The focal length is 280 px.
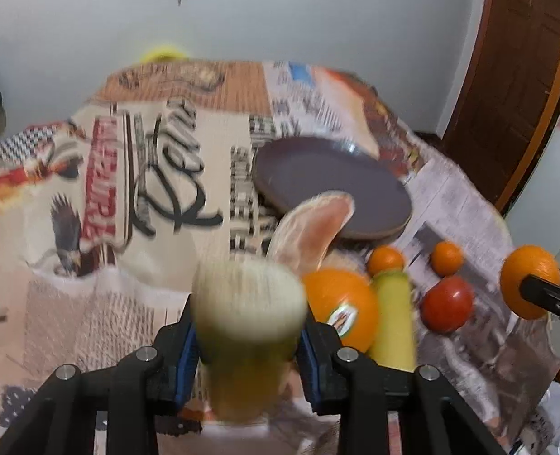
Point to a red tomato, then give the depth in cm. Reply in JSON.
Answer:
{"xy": [447, 302], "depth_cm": 19.2}

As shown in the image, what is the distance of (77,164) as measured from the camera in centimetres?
24.6

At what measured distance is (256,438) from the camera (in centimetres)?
13.0

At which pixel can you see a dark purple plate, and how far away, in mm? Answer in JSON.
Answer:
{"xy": [328, 184], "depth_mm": 327}

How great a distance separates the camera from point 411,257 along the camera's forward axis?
0.27 m

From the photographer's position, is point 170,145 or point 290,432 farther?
point 170,145

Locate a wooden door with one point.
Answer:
[519,74]

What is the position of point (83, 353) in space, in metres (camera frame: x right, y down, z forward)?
(-0.129, 0.086, 0.138)

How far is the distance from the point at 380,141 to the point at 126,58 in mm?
1173

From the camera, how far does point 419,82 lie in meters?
1.62

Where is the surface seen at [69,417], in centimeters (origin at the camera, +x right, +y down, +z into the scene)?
(-4.9, 4.7, 4.1)

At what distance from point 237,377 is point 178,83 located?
1.621 ft

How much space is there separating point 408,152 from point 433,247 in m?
0.22

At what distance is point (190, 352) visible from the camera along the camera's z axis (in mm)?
81

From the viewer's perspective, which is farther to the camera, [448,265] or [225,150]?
[225,150]

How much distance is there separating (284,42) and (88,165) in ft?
4.25

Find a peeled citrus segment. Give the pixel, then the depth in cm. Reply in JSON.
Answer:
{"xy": [312, 228], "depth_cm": 22.2}

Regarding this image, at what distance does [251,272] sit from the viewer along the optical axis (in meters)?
0.09

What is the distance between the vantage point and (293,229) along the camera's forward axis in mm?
219

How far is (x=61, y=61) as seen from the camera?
0.80 metres

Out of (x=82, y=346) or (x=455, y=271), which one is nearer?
(x=82, y=346)
